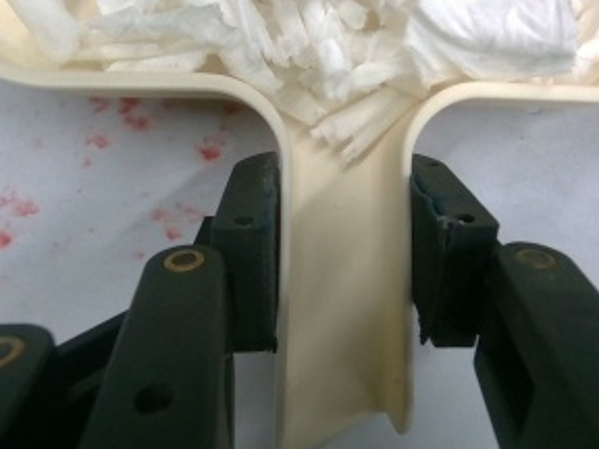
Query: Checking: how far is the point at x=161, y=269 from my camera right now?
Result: 69 millimetres.
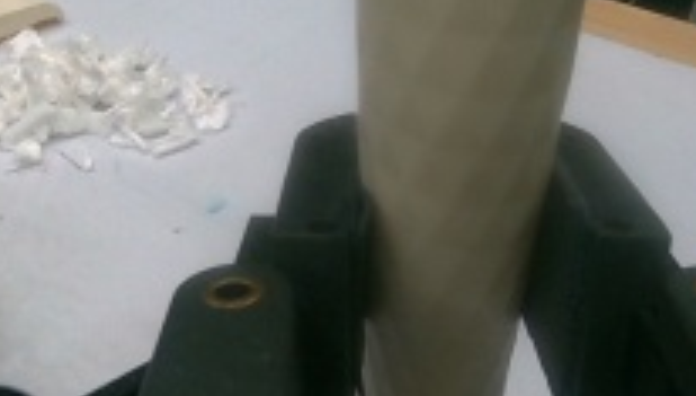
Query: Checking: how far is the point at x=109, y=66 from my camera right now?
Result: 442 millimetres.
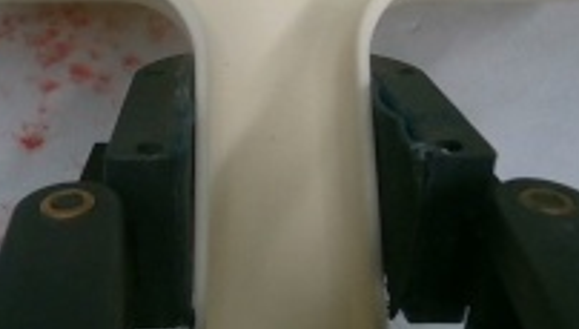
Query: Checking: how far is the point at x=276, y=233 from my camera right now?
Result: 102 millimetres.
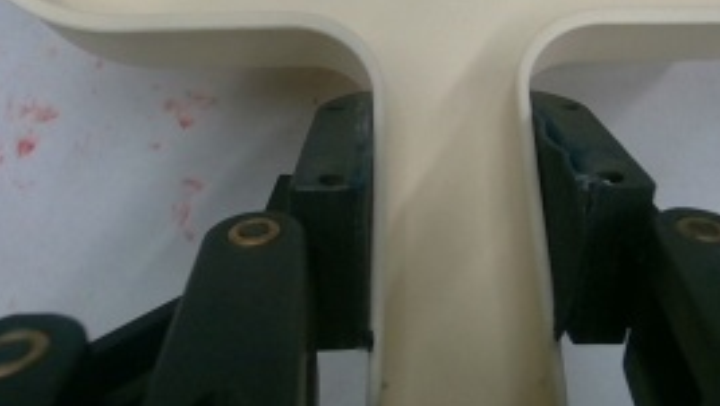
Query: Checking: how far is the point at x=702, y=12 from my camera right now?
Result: 89 millimetres.
